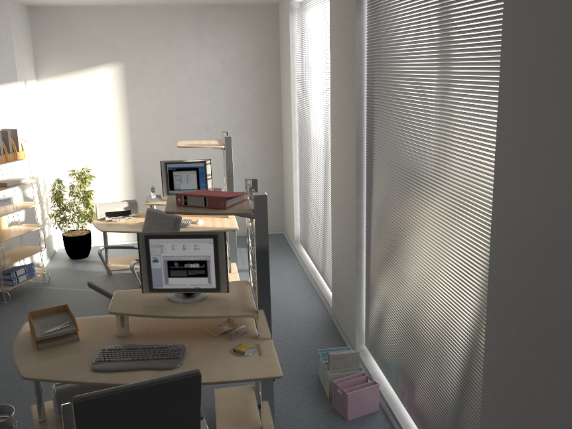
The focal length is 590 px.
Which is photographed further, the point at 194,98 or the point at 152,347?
the point at 194,98

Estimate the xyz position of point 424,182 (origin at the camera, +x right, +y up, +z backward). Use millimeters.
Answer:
(751, 173, -3187)

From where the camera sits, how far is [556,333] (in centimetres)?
196

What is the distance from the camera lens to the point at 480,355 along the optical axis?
8.76 feet

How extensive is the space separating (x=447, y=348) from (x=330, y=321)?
7.53ft

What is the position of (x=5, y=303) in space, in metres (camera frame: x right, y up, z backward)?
(-2.79, -0.88, -5.88)

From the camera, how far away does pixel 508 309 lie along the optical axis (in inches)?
88.9

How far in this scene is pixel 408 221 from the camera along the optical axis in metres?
3.47

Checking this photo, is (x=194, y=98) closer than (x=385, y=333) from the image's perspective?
No

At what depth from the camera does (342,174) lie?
4.71m

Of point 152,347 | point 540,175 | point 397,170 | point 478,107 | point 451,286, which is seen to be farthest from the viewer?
point 397,170

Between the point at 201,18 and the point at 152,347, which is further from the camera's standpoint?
the point at 201,18

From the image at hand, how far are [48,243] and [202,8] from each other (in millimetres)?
3469

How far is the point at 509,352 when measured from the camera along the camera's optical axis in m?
2.27

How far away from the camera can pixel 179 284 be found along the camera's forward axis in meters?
3.47

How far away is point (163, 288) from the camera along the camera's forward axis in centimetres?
348

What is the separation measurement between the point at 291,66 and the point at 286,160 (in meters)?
1.25

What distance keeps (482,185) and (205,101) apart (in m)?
5.48

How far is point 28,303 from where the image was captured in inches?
231

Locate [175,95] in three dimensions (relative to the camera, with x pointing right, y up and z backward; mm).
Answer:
(-1400, 1514, -7443)

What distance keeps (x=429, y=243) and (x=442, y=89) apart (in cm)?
82

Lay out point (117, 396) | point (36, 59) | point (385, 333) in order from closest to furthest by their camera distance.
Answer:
1. point (117, 396)
2. point (385, 333)
3. point (36, 59)

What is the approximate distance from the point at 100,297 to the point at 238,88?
318cm
